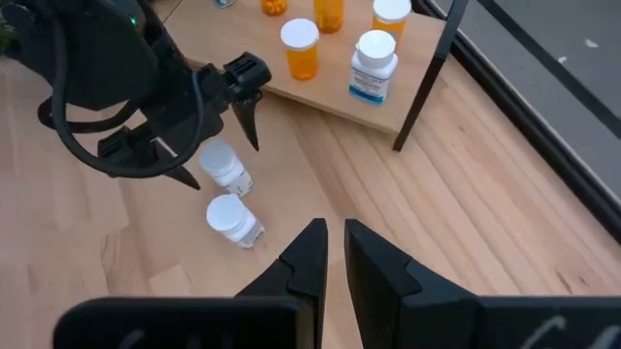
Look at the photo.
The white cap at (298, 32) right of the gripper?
No
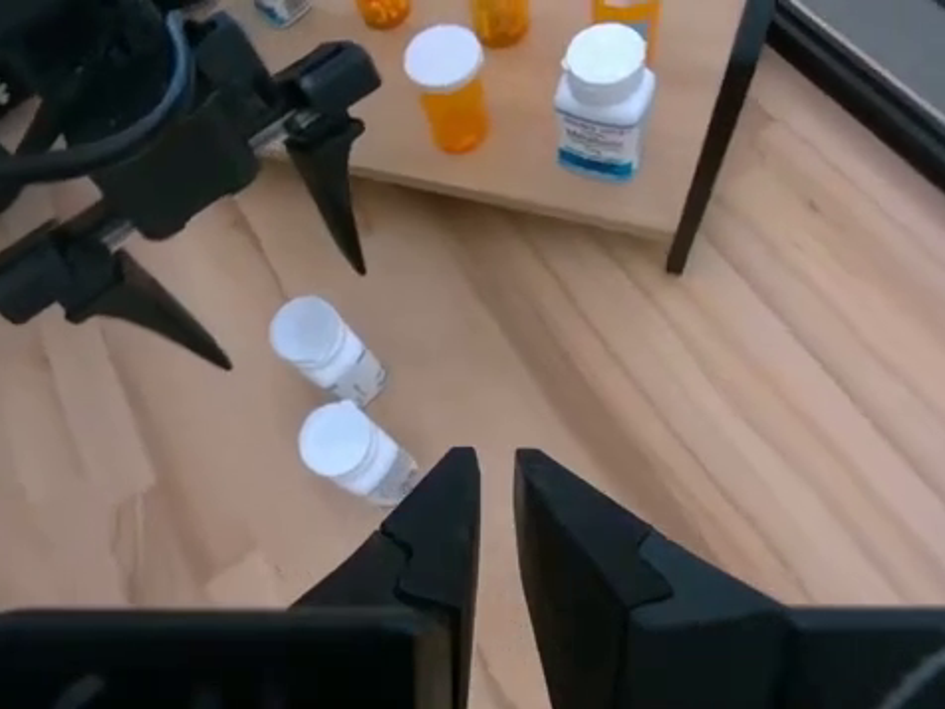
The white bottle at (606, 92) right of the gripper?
Yes
